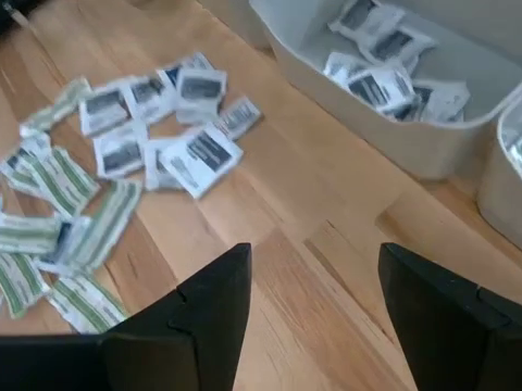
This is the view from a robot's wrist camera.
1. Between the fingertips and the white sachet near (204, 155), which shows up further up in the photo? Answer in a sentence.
In the photo, the white sachet near (204, 155) appears further up.
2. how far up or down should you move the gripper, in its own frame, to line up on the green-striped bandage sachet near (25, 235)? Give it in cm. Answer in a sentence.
In gripper coordinates, the vertical correction needed to align with the green-striped bandage sachet near (25, 235) is 8.5 cm down.
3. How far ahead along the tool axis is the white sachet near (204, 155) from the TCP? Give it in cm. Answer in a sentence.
Measured along the approach axis, the fingertips are short of the white sachet near (204, 155) by 19.4 cm.
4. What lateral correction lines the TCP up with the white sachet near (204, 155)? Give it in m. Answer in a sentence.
The sideways correction needed to align the end effector with the white sachet near (204, 155) is 0.080 m left.
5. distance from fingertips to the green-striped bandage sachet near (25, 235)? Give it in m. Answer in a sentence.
The distance from the fingertips to the green-striped bandage sachet near (25, 235) is 0.314 m.
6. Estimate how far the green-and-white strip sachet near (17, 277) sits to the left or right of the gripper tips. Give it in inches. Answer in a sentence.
The TCP must translate sideways to align with the green-and-white strip sachet near (17, 277), by 9.3 in left.
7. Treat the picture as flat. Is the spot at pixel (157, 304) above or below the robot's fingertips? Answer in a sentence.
In the picture, the spot at pixel (157, 304) is below the robot's fingertips.
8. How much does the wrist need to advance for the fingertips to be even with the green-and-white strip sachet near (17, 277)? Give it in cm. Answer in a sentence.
Looking down the gripper's axis, the fingertips are behind the green-and-white strip sachet near (17, 277) by 15.4 cm.
